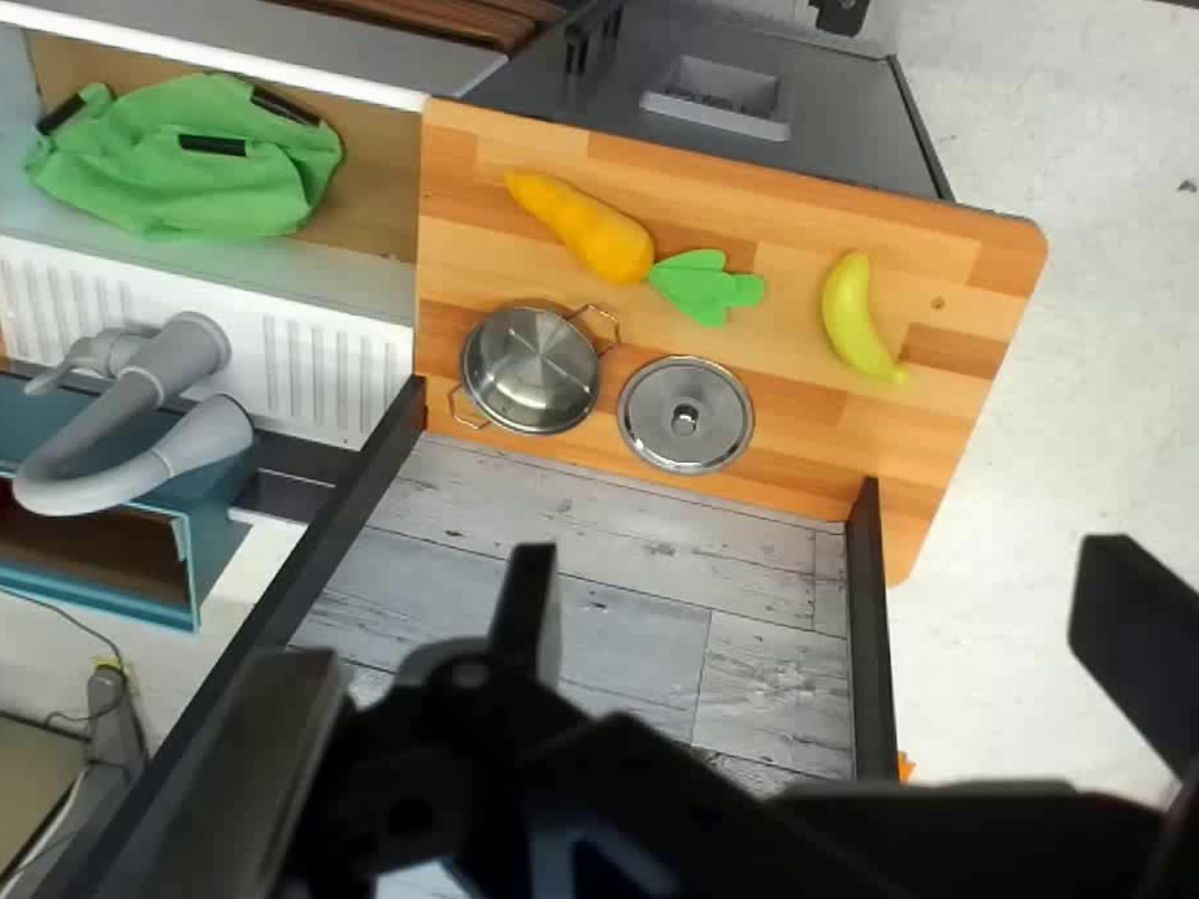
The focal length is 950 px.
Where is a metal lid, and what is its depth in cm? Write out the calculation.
Location: (686, 404)
Edge pixels: (618, 415), (752, 415)
Size in pixels = 752 - 618 = 134 px
True size ≈ 9.6 cm
Depth = focal length * true size / size in pixels = 950 * 9.6 / 134 = 68.1 cm
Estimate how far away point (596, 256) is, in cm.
58.4
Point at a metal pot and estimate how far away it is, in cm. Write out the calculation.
Location: (530, 361)
Edge pixels: (460, 360), (599, 373)
Size in pixels = sqrt((599 - 460)^2 + (373 - 360)^2) = 140 px
True size ≈ 9.6 cm
Depth = focal length * true size / size in pixels = 950 * 9.6 / 140 = 65.1 cm
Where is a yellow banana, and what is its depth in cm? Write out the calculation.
Location: (847, 316)
Edge pixels: (836, 261), (874, 376)
Size in pixels = sqrt((874 - 836)^2 + (376 - 261)^2) = 121 px
True size ≈ 7.8 cm
Depth = focal length * true size / size in pixels = 950 * 7.8 / 121 = 61.2 cm
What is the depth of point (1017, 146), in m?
1.075
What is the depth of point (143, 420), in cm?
64.4
